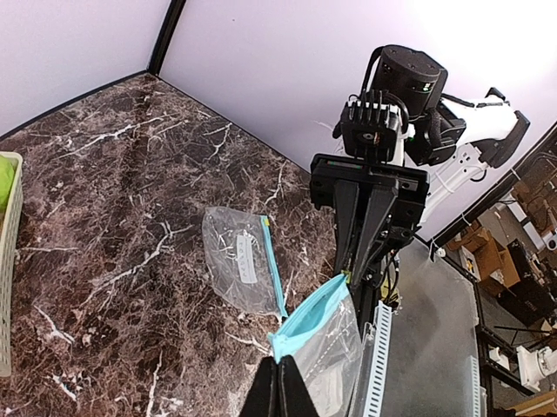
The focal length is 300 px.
Estimate, in the real 3D scene, the distance from the spot at (403, 100) to the spot at (267, 85). In inches, please.
Answer: 22.4
Compute the norm of the vector from the spot at (496, 155) to the spot at (47, 99). In inches, please.
Answer: 34.6
What's the distance to the spot at (482, 197) from the camera position in inches?
Answer: 27.5
What's the distance from my viewpoint to the spot at (496, 155) in inches?
Answer: 16.5
